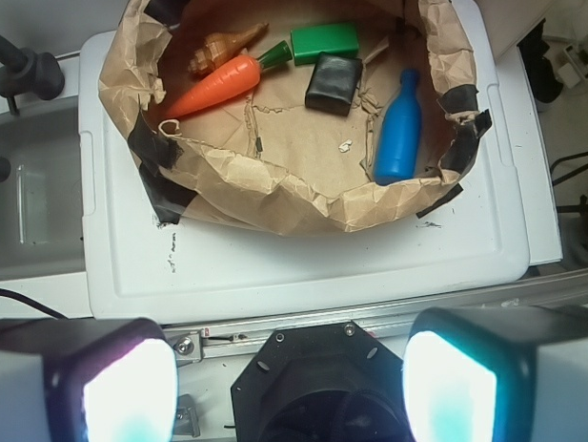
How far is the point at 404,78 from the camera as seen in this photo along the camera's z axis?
28.0 cm

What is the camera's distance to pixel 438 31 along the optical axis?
198 mm

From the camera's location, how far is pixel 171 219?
27.5cm

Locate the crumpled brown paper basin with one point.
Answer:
[275,199]

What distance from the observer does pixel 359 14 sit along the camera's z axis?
286mm

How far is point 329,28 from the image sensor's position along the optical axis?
28.3cm

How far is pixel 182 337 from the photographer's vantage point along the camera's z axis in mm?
267

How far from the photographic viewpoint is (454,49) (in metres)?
0.20

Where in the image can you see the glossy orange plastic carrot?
(212, 86)

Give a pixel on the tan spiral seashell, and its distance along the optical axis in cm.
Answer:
(218, 47), 27.0 cm

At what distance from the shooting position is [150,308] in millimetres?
268
